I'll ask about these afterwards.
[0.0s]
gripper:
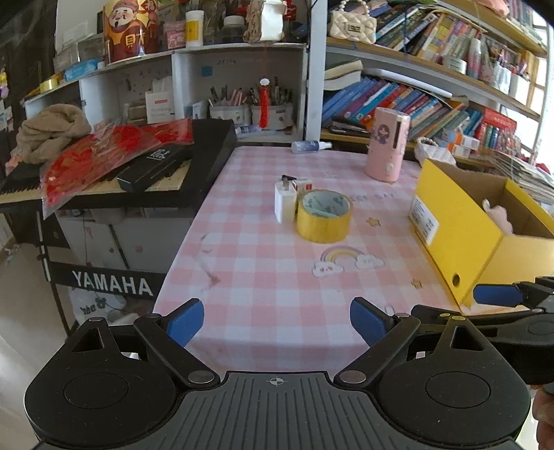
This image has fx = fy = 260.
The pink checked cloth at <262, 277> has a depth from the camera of thirty-one centimetres.
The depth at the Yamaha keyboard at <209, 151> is fifty-five centimetres.
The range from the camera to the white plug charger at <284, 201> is thirty-eight centimetres.
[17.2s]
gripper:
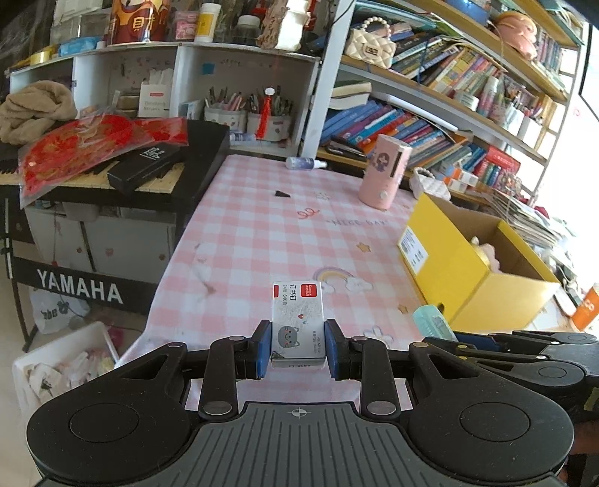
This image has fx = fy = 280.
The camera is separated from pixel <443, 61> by sixty-two centimetres.
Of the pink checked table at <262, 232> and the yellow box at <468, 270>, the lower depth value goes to the yellow box.
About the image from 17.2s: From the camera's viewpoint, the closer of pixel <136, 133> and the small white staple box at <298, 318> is the small white staple box at <298, 318>.
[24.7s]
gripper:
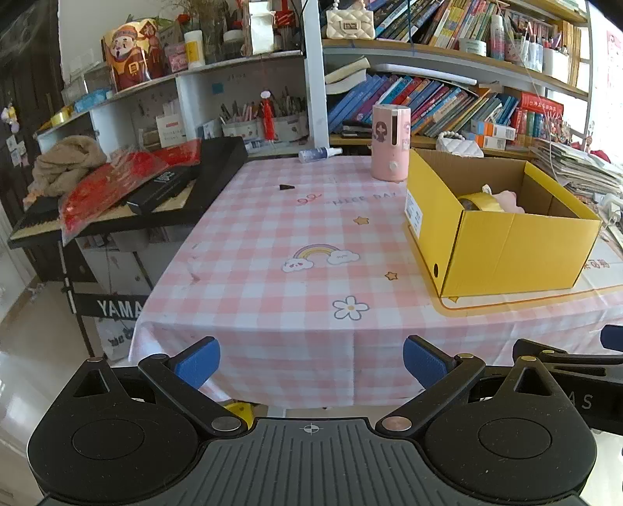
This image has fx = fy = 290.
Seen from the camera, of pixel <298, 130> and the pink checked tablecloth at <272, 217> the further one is pixel <298, 130>.
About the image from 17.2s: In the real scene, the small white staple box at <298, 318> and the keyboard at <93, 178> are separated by fifty-four centimetres, point to point.
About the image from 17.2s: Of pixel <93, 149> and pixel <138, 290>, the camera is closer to pixel <93, 149>.
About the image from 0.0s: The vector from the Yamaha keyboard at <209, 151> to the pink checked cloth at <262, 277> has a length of thirty-seven centimetres.
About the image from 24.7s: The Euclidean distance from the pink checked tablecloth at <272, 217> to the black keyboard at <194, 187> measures twenty-three centimetres.
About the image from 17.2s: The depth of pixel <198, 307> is thirty centimetres.
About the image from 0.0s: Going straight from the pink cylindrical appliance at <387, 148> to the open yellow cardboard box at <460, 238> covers twenty-nine centimetres.
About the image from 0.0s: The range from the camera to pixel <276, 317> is twenty-six centimetres.
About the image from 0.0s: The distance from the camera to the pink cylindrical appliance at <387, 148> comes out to fifty centimetres.
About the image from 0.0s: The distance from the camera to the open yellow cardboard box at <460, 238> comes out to twenty-eight centimetres.
